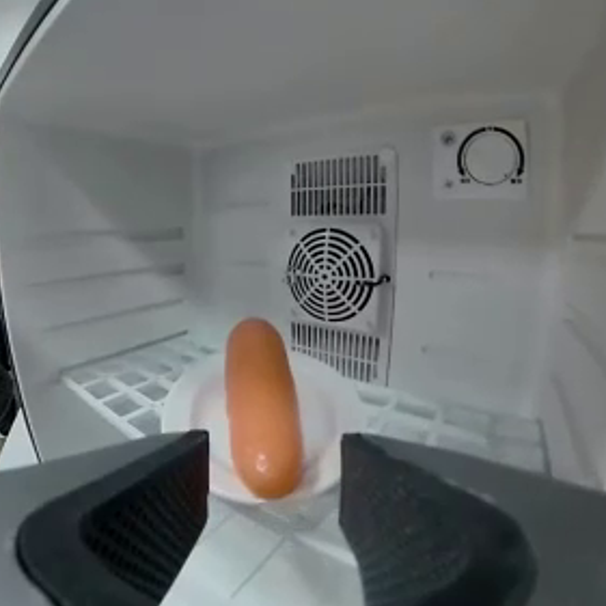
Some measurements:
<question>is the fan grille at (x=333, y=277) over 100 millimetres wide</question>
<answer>no</answer>
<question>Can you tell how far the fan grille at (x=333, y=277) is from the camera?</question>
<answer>27.8 centimetres</answer>
